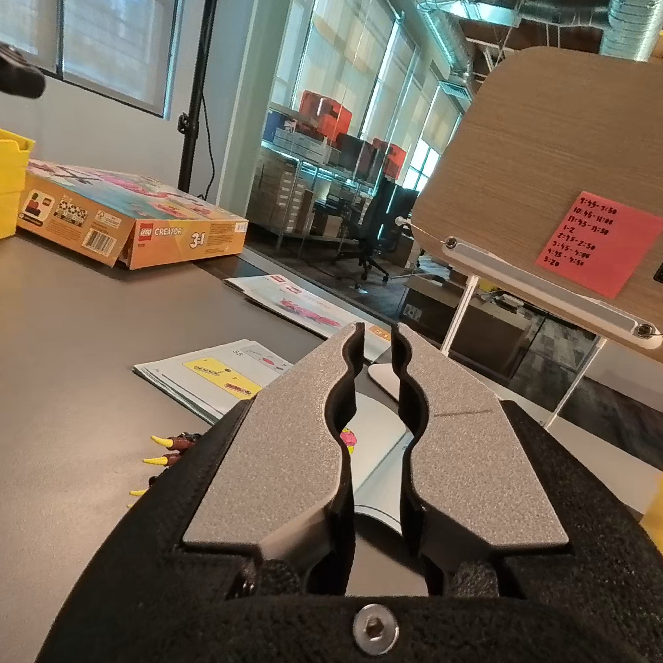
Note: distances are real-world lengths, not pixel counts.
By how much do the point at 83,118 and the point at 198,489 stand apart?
11.685ft

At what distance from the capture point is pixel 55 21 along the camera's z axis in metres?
2.682

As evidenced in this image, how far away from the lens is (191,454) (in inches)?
3.30

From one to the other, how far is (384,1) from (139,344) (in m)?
5.969

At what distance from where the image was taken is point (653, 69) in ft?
1.097

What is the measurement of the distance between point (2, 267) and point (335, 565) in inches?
16.15

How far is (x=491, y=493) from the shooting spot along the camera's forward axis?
0.219 feet

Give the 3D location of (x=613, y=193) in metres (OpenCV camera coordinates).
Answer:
(0.258, -0.124, 0.332)

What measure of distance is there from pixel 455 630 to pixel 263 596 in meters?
0.028

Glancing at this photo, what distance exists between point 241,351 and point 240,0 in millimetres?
3664

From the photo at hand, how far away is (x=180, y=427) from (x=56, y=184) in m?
0.363

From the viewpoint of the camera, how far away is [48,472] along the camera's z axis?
0.217 m

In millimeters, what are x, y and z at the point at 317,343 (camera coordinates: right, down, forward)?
(-13, 17, 479)

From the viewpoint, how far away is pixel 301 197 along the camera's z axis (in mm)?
4143

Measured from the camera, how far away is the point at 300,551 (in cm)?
6.7

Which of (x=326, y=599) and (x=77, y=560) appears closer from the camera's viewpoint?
(x=326, y=599)

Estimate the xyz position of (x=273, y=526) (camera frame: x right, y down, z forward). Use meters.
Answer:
(-0.010, 0.034, 0.066)

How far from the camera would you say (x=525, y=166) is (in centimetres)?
38.2

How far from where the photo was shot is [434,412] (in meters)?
0.089
